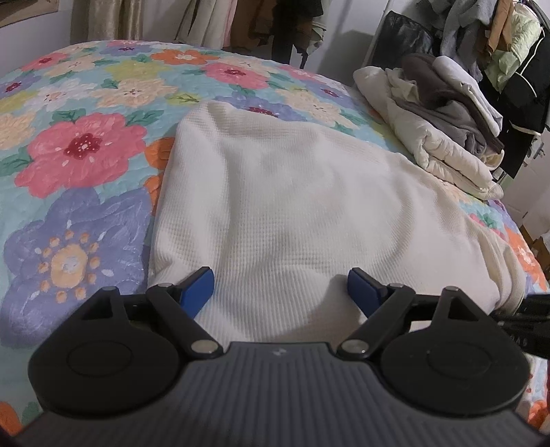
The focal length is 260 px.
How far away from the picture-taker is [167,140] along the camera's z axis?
25.3 cm

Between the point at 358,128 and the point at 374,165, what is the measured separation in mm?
225

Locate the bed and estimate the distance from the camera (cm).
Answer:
(86, 144), 21.5 cm

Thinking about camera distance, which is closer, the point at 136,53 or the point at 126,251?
the point at 126,251

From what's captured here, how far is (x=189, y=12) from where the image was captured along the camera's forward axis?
85.4 cm

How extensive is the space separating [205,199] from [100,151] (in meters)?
0.15

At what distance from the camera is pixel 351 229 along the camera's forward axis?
0.626ft

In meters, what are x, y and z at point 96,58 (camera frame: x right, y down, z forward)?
(-0.444, -0.380, 0.423)

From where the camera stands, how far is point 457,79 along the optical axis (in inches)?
14.74

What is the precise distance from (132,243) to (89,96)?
312mm

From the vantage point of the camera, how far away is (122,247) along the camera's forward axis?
153 mm

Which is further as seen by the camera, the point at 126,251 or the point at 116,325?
the point at 126,251

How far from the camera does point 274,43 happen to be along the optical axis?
2.934 ft

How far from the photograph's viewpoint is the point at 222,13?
2.439ft

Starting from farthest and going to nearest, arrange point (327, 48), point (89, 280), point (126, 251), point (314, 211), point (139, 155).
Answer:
1. point (327, 48)
2. point (139, 155)
3. point (314, 211)
4. point (126, 251)
5. point (89, 280)

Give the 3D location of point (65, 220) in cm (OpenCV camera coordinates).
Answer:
(-16.4, 0.5, 14.9)

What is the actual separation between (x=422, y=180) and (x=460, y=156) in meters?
0.22

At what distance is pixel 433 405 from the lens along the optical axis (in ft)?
0.12
